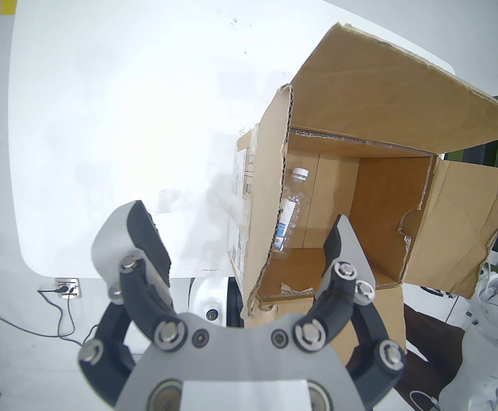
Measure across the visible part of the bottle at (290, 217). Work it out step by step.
Physical size ~ 18.0 cm
Endpoints: (283, 258), (299, 167)
Size in the image = sqrt((299 - 283)**2 + (258 - 167)**2) = 92 px
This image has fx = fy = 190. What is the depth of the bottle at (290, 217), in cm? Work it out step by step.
Distance = focal length * physical size / size in the image = 190 * 18.0 / 92 = 37.2 cm
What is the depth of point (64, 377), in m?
0.991
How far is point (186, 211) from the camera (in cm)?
37.1
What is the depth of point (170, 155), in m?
0.342
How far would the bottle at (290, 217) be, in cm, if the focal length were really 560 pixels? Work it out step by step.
Distance = focal length * physical size / size in the image = 560 * 18.0 / 92 = 109.6 cm
